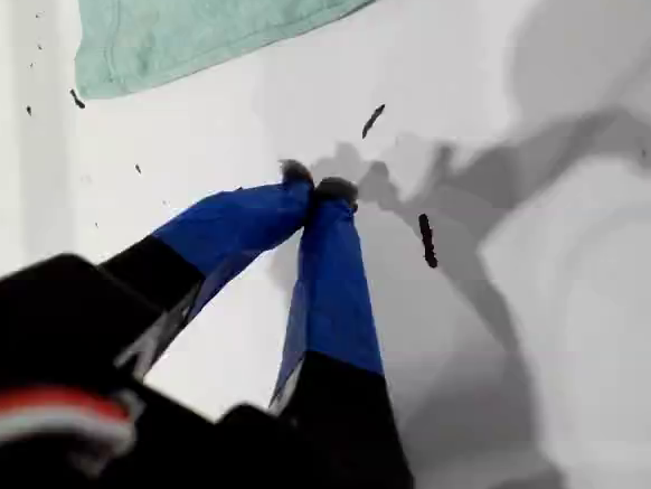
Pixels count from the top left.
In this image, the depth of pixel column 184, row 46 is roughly 0.20 m.
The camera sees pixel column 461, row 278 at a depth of 0.17 m.
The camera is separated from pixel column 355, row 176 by 0.18 m.
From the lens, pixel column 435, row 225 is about 0.17 m away.
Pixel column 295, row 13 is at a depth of 0.17 m.
